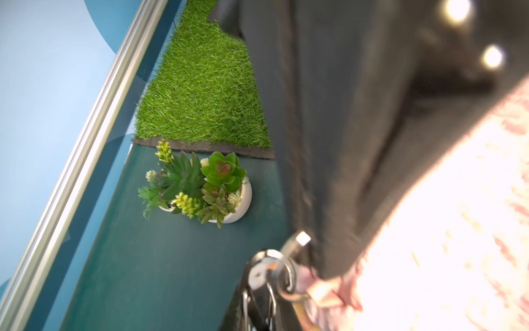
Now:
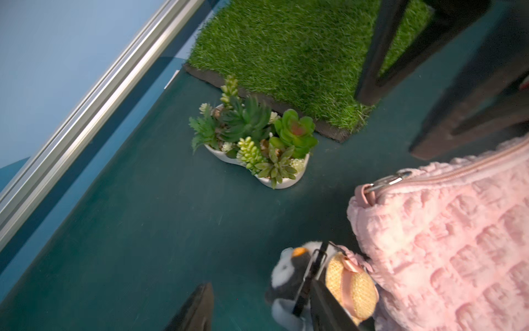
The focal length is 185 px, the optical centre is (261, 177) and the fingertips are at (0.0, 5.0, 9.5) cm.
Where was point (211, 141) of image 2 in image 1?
[160, 203]
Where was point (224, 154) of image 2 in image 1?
[173, 211]
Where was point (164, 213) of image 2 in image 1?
[145, 281]
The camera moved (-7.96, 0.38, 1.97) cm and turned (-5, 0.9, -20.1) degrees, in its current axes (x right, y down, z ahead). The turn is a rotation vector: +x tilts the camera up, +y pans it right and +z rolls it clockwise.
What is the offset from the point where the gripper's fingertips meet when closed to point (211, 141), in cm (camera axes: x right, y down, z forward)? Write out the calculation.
Match in image 1: (160, 203)
Lens distortion: small
Without the rotation = (160, 203) rotated by (5, -0.9, 20.1) degrees = (156, 150)
Disparity in x = 156 - 211 = -55 px
Pixels from centre = 156 - 261 = -105 px
Depth = (focal length * move right - pixels from centre * move ahead) / disparity = (185 * (-7.96) - (-105) * 1.97) / (-55) = (-1472.6 - (-206.85)) / (-55) = -1265.75 / (-55) = 23.0 cm
Right of the camera ~ -6.2 cm
Down from the camera ~ -4.2 cm
Offset = (right, down, depth) - fingertips = (-6.2, -4.2, 23.0) - (0.0, 5.0, 9.5) = (-6.2, -9.2, 13.5) cm
If I closed now, would that point be between the fingertips? no
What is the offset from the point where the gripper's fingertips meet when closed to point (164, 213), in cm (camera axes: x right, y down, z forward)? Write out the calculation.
Match in image 1: (145, 281)
Lens distortion: small
Without the rotation = (145, 281) rotated by (5, -0.9, 20.1) degrees = (120, 217)
Disparity in x = 120 - 164 = -44 px
Pixels from centre = 120 - 261 = -141 px
Depth = (focal length * move right - pixels from centre * move ahead) / disparity = (185 * (-7.96) - (-141) * 1.97) / (-44) = (-1472.6 - (-277.77)) / (-44) = -1194.83 / (-44) = 27.2 cm
Right of the camera ~ -14.2 cm
Down from the camera ~ 4.8 cm
Offset = (right, down, depth) - fingertips = (-14.2, 4.8, 27.2) - (0.0, 5.0, 9.5) = (-14.2, -0.2, 17.7) cm
If I closed now, would that point be between the fingertips? no
